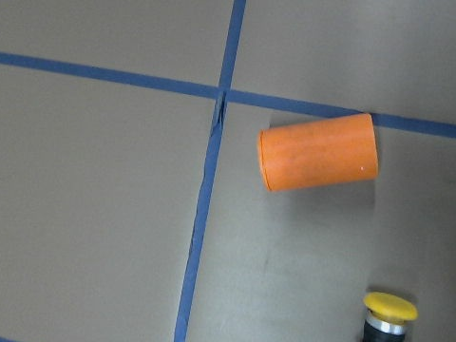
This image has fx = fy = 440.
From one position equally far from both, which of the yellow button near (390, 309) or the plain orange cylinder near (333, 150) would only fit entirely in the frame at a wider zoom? the plain orange cylinder
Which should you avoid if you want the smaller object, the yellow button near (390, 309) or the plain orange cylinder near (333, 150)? the plain orange cylinder
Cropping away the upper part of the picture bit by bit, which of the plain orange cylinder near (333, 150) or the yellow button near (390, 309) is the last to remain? the yellow button
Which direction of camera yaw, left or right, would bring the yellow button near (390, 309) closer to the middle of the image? right
